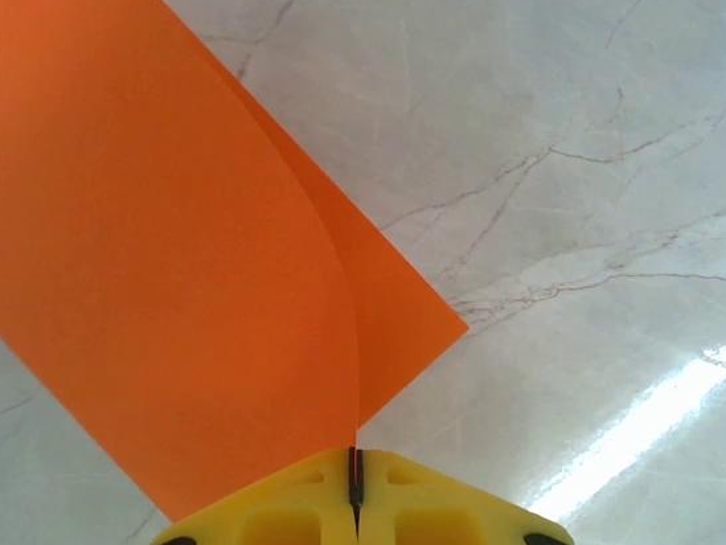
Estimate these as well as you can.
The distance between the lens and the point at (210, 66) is 5.8 inches.
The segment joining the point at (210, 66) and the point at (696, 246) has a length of 5.5 inches.
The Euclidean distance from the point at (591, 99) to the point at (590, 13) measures 0.9 inches.
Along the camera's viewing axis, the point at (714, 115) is 5.4 inches out.
